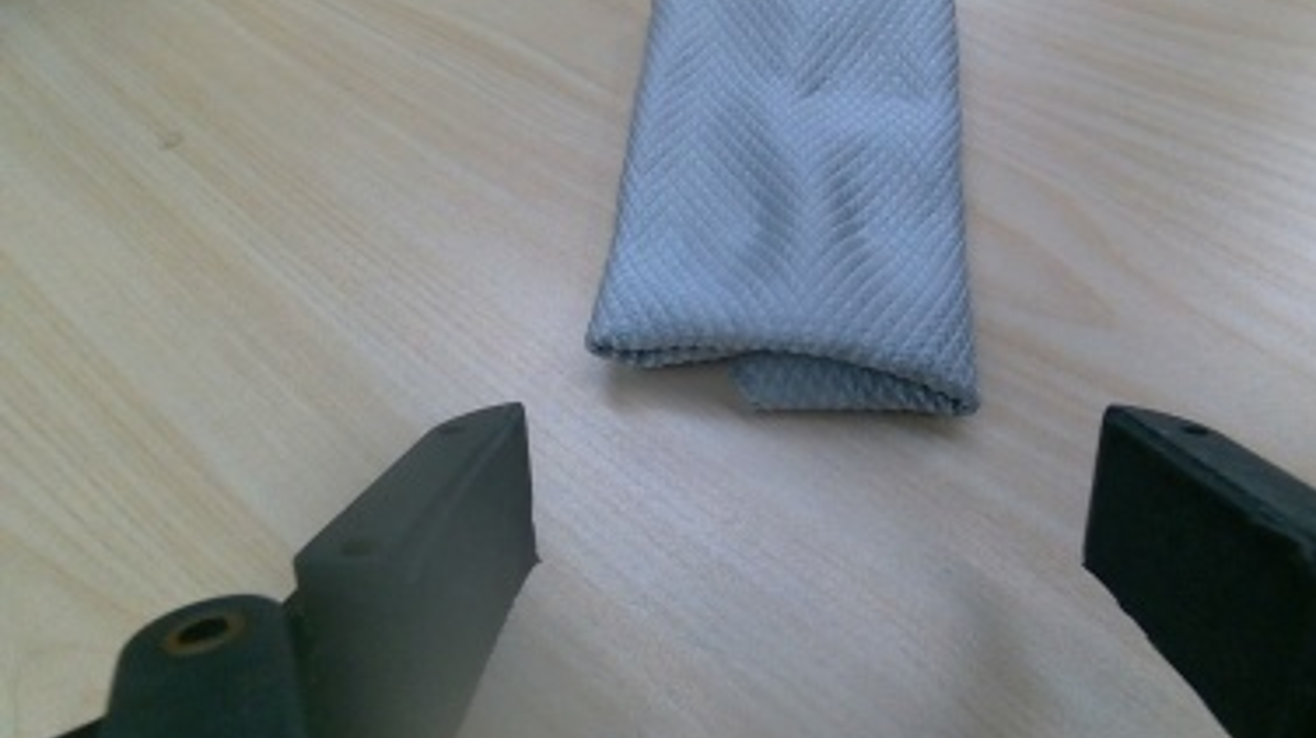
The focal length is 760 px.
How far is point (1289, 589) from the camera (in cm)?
6.6
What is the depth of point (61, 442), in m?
0.14
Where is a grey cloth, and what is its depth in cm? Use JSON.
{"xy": [785, 260], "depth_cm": 14.1}
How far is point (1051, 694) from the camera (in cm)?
11.7
